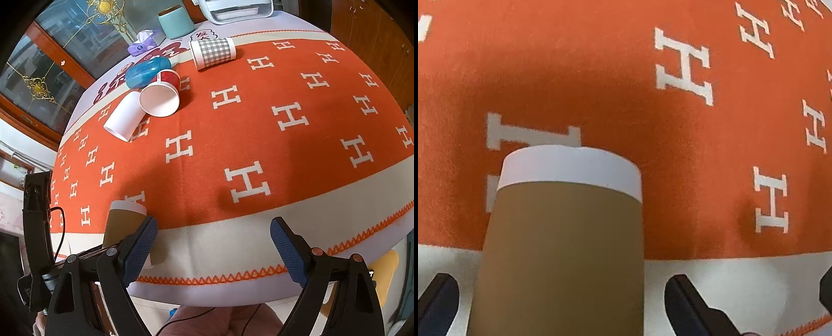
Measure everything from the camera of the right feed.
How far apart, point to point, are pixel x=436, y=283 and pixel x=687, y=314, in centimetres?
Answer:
Close to 8.8 cm.
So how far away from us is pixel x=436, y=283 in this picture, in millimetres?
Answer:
That's 90 mm.
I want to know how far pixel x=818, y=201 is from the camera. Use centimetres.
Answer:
Roughly 26.5 cm from the viewpoint.
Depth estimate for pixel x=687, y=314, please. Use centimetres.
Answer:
Maybe 9.3 cm.
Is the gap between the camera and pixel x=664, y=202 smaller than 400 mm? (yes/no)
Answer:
yes
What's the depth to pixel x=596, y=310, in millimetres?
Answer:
Estimated at 82 mm.
